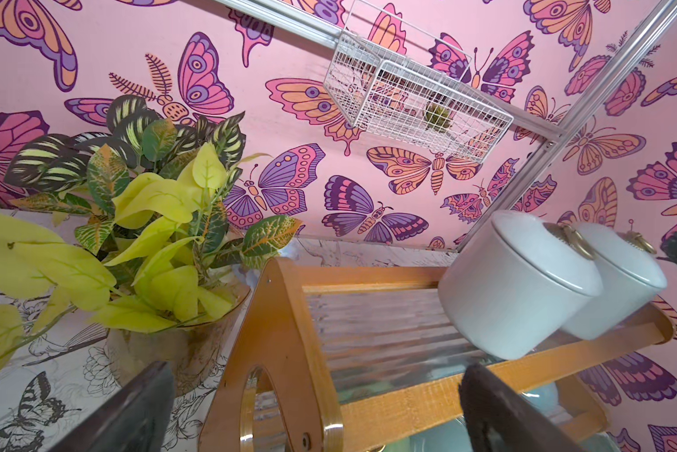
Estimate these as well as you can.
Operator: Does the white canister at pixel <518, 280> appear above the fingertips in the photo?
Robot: yes
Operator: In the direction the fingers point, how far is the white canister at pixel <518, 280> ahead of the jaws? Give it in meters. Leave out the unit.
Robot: 0.083
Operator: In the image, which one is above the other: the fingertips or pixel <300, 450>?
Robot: the fingertips
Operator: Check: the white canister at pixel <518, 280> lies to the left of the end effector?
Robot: no
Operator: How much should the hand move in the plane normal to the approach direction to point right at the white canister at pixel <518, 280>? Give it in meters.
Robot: 0.123 right and 0.031 down
